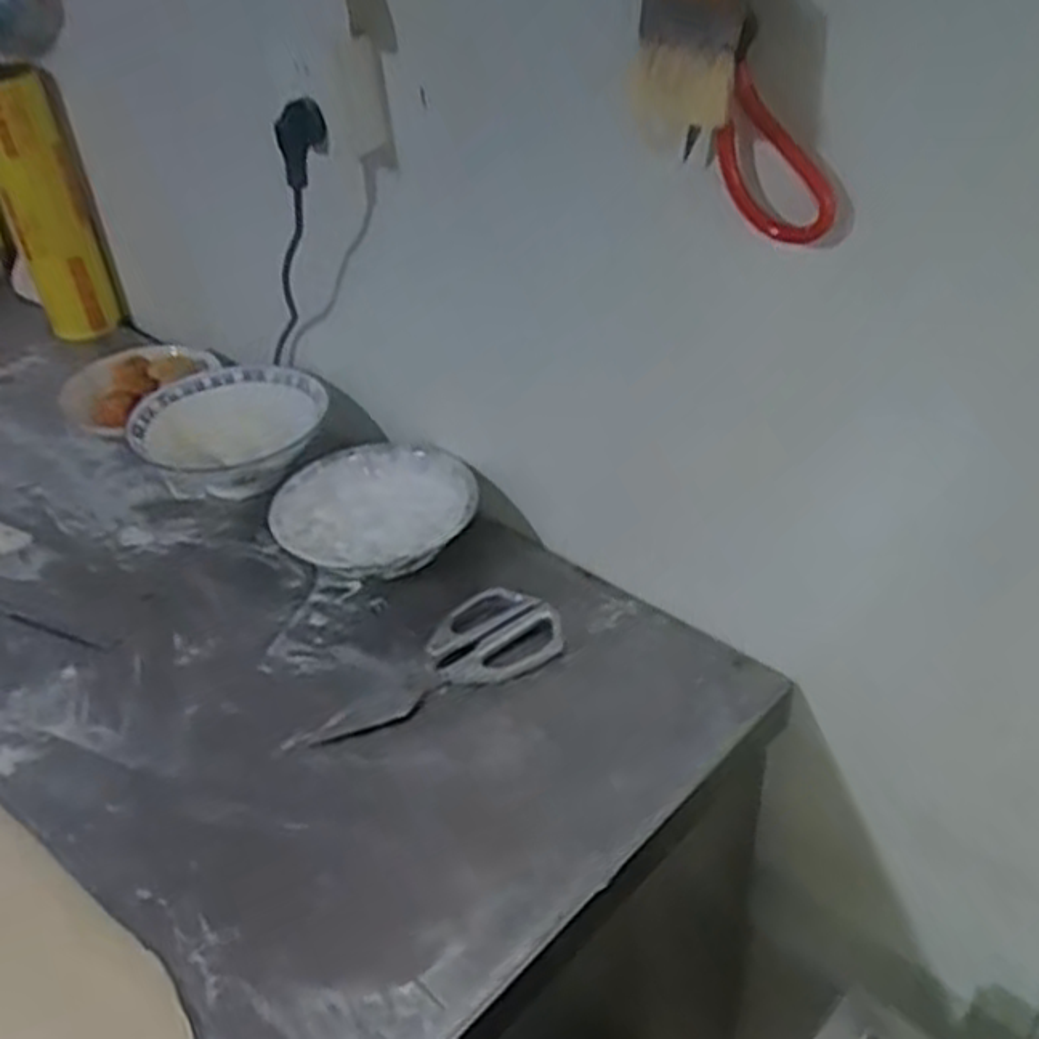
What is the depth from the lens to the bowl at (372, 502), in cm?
94.5
